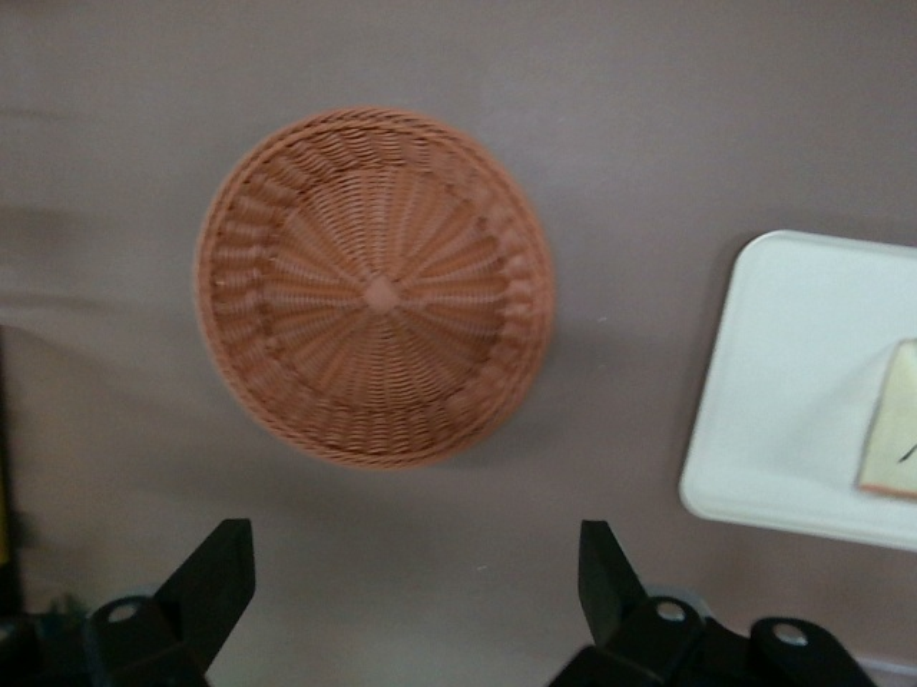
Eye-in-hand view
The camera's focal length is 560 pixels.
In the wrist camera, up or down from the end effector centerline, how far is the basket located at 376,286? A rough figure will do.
up by 54mm
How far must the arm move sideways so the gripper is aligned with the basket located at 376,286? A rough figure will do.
left by 61mm
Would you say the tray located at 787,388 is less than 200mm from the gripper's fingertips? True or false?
false
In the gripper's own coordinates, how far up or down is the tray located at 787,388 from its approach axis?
down by 36mm
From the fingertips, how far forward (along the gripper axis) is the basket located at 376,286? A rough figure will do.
336mm
